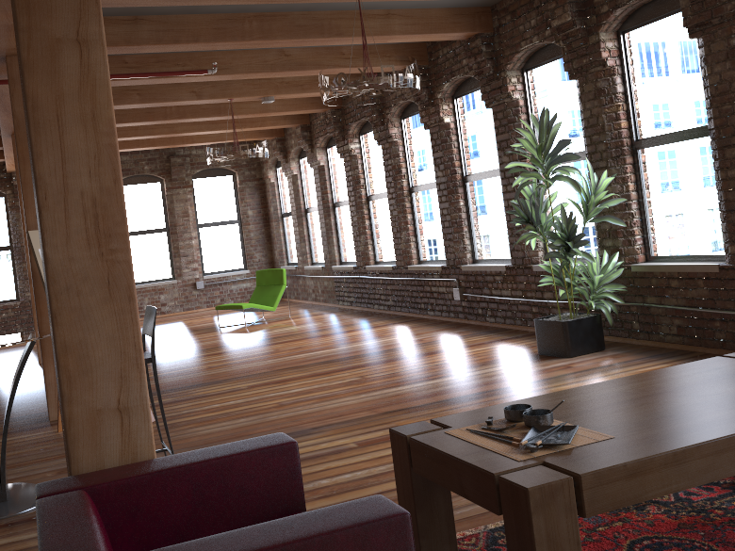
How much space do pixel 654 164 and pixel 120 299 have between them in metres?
5.40

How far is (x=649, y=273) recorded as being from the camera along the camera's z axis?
23.2 ft

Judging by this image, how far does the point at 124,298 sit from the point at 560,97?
20.2ft

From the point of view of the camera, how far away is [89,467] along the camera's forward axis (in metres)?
2.86

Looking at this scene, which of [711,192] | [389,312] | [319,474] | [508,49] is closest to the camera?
[319,474]

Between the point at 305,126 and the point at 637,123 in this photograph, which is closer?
the point at 637,123

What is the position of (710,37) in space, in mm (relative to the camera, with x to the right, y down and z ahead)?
(2495, -1739, 6104)

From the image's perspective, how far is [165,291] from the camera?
53.7 ft

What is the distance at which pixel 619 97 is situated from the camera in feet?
23.6

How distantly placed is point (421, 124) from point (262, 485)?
8.45 meters

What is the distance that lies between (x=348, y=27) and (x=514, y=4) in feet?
5.50

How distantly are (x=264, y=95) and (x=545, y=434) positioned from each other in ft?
28.1

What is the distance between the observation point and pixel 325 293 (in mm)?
14533

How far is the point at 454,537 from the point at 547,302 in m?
5.67

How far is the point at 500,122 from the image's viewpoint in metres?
8.78

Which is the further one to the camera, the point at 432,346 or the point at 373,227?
the point at 373,227

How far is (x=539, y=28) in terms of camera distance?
7.85 meters

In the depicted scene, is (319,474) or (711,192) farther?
(711,192)

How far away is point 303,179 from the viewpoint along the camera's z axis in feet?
50.2

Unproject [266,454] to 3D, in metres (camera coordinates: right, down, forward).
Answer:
(-0.34, 0.60, 2.86)

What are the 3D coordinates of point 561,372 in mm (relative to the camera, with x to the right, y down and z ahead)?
(1477, 737, 6525)

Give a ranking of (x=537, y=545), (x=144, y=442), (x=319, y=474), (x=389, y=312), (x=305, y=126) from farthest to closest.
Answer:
(x=305, y=126) → (x=389, y=312) → (x=319, y=474) → (x=144, y=442) → (x=537, y=545)

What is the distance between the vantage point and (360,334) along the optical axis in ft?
33.2
